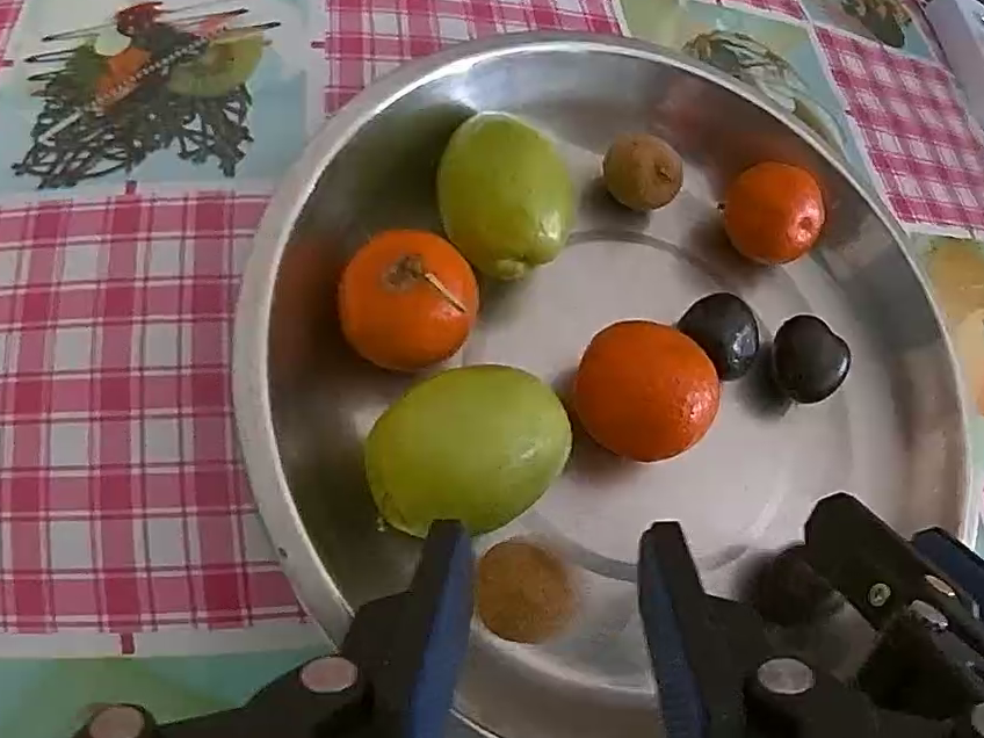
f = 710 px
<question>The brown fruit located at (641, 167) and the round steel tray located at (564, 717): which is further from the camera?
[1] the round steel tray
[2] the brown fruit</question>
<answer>[2]</answer>
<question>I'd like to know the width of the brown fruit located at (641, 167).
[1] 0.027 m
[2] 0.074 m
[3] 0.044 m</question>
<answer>[1]</answer>
